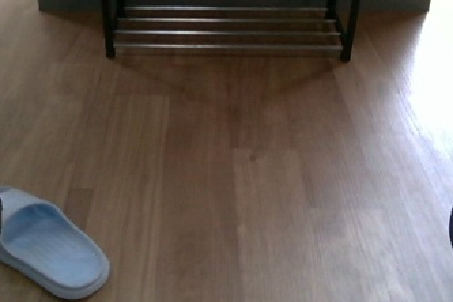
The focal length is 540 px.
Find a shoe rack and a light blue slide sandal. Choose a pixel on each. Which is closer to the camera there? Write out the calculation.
Shoe rack: at (135, 26), depth ≈ 126.0 cm
Light blue slide sandal: at (41, 244), depth ≈ 69.5 cm
Comparison: 69.5 < 126.0
Answer: light blue slide sandal
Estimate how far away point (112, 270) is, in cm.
69.5
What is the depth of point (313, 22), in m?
1.280
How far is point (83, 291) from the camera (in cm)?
64.7
